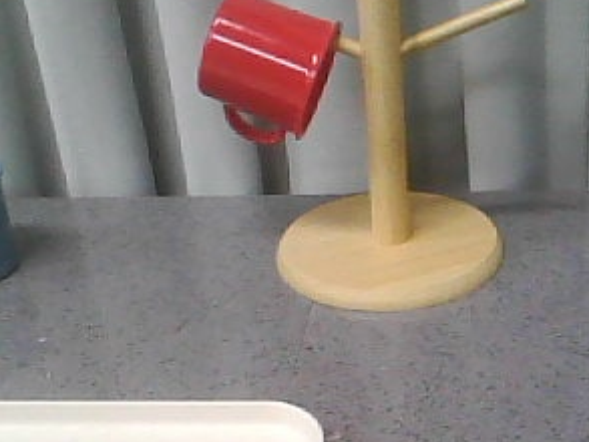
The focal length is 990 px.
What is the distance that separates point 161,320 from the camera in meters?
0.608

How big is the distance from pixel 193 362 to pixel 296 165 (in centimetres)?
24.2

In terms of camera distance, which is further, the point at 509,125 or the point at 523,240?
the point at 509,125

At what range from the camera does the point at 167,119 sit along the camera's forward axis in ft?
2.535

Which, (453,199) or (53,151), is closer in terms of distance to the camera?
(453,199)

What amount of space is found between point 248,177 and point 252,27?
0.212 m

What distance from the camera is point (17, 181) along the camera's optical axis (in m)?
0.804

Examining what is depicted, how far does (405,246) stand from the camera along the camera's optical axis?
0.638 meters

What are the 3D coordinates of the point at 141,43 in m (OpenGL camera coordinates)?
(-0.109, 0.128, -0.751)

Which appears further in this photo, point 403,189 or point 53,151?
point 53,151

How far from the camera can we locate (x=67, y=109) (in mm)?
755

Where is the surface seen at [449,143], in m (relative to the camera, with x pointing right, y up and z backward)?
(0.116, 0.059, -0.745)

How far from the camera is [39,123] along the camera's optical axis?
793mm

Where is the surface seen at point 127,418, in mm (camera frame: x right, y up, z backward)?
(-85, -101, -513)

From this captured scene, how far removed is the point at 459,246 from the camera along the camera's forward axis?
0.631m

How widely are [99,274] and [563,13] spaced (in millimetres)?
359

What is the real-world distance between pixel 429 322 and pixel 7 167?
0.385m

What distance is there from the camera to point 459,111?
0.731 m

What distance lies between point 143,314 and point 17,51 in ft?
0.863

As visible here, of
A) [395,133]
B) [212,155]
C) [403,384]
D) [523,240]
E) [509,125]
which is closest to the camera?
[403,384]

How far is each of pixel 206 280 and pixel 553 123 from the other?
278mm

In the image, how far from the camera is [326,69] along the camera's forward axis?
58.5 centimetres

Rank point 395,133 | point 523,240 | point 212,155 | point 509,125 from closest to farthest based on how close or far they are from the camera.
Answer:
point 395,133 → point 523,240 → point 509,125 → point 212,155
